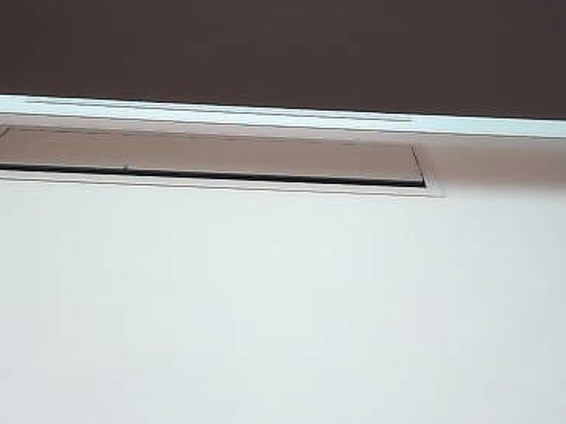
What's the distance to the surface at (524, 356) from the camera position? 38.1 cm
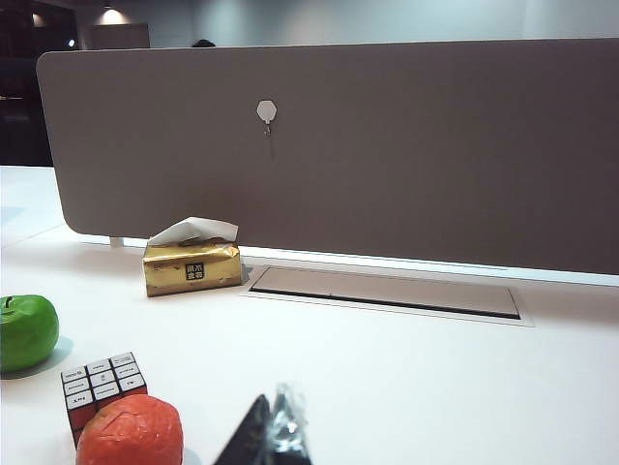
What's the distance to the surface at (545, 72) from the camera position? 57.2 cm
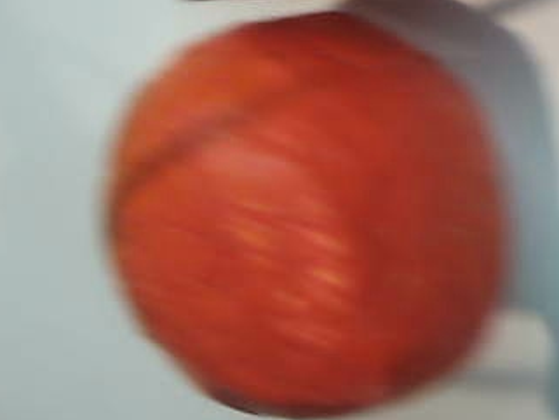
What's the distance to the surface at (74, 379) from the camera position? 24.0 cm
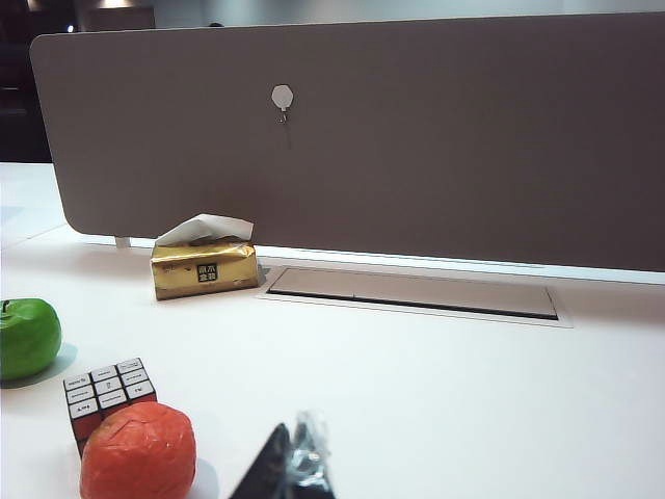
What's the distance to the surface at (333, 25) from the camera position? 61.7 cm
